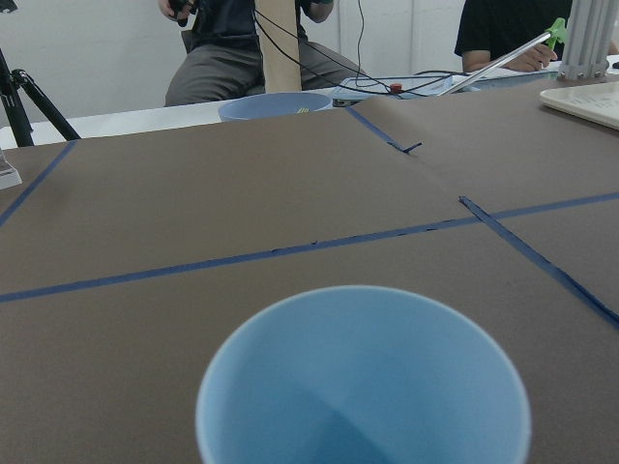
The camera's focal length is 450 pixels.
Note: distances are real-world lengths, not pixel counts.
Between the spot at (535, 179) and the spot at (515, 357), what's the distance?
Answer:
180 mm
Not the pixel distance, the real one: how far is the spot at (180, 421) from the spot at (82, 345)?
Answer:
82 mm
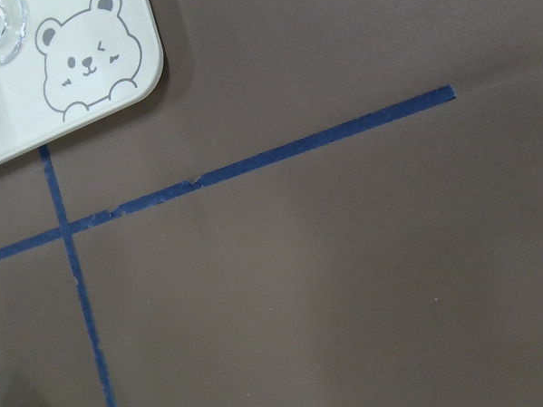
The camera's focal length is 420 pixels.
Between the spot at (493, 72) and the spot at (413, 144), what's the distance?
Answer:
63 mm
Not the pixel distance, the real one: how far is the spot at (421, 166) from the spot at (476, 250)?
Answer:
63 mm
